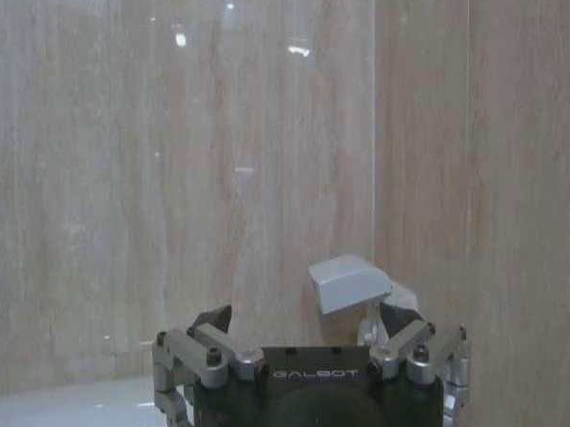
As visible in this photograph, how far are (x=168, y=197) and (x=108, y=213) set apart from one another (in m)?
0.095

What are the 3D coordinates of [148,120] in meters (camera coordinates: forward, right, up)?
(0.518, -0.225, 0.115)

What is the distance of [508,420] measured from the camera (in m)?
0.279

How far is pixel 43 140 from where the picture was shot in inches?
19.49

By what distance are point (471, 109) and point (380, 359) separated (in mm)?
292

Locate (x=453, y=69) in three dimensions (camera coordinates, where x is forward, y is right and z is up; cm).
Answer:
(36.3, 20.1, 12.9)

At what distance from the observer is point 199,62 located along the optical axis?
1.752 ft

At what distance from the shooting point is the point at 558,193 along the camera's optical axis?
9.40 inches

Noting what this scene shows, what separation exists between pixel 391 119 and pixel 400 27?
10.7 centimetres

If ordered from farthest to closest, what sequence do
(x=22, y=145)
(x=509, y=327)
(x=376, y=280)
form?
(x=22, y=145) → (x=376, y=280) → (x=509, y=327)

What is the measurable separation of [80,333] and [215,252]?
0.228m

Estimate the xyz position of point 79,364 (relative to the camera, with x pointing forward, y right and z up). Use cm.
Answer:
(49.0, -32.4, -17.9)

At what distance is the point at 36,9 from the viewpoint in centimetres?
50.5

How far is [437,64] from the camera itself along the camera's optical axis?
15.51 inches

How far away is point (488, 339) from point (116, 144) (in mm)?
553

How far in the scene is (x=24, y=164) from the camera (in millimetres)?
490

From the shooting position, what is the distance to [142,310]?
505 millimetres

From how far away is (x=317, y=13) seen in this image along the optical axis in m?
0.570

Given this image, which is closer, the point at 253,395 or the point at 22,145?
the point at 253,395

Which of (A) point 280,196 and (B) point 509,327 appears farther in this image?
(A) point 280,196

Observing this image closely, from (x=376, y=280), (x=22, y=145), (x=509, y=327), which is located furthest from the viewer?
(x=22, y=145)

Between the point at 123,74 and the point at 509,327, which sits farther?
the point at 123,74

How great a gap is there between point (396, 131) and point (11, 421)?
58.8 cm
